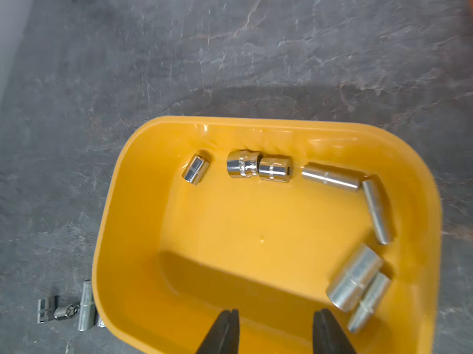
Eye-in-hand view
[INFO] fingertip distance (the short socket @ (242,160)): 149 millimetres
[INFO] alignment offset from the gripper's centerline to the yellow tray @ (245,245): 28 millimetres left, 68 millimetres down
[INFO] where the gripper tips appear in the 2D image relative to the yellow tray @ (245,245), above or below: below
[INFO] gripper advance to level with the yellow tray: 120 millimetres
